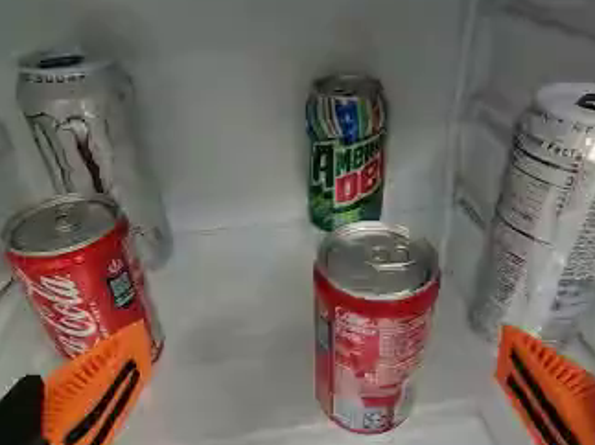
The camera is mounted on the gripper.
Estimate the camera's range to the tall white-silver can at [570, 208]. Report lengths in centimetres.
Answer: 19.7 cm
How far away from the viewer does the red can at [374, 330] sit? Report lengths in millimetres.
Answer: 186 mm
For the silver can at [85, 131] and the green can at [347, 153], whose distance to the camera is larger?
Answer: the green can
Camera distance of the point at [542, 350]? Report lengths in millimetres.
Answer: 147 mm
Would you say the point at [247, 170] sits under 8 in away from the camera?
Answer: nope
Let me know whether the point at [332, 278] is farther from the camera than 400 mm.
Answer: nope
